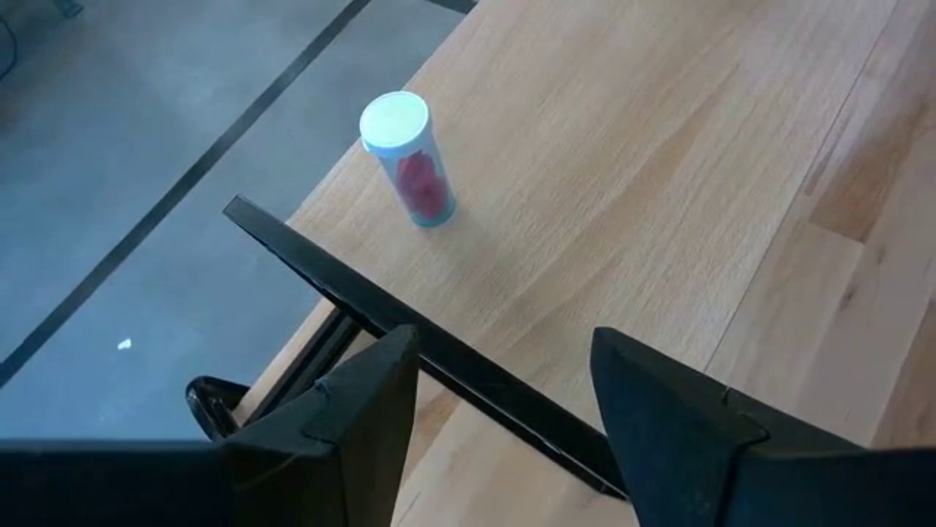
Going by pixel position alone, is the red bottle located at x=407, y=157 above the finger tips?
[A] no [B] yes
B
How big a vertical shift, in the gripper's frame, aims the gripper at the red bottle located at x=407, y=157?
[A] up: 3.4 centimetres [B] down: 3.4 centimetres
A
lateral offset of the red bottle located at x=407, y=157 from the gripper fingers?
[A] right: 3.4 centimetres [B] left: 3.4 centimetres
B
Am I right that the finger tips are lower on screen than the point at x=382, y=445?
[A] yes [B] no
B
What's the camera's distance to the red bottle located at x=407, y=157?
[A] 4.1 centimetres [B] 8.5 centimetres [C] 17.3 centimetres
C
